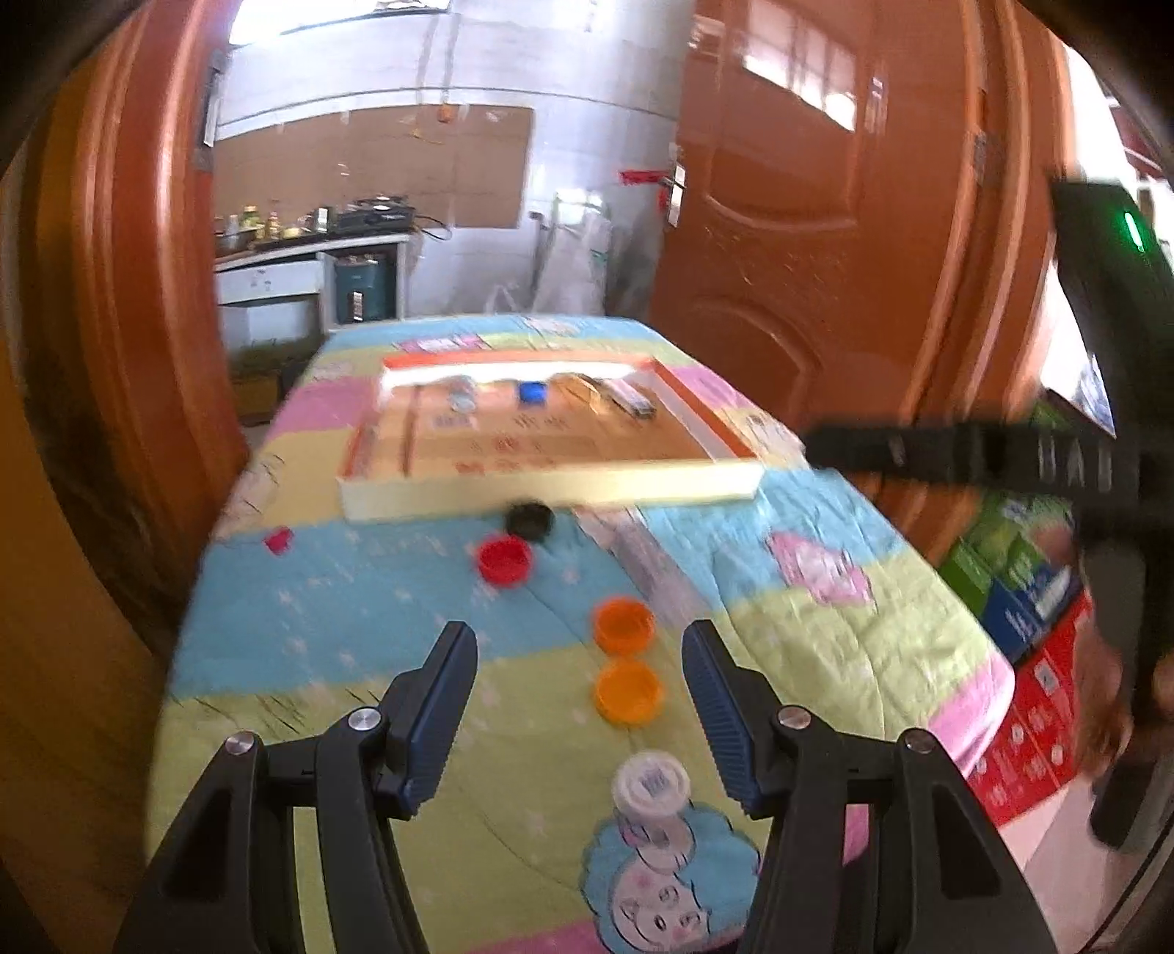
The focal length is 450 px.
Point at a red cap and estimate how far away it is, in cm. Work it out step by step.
Pixel: (503, 558)
Edge pixels: (476, 561), (532, 561)
Size in pixels = 532 - 476 = 56 px
True size: about 3.1 cm
Depth = focal length * true size / size in pixels = 450 * 3.1 / 56 = 24.9 cm
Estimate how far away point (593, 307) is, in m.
1.504
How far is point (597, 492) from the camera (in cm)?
29.7
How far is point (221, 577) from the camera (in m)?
0.204
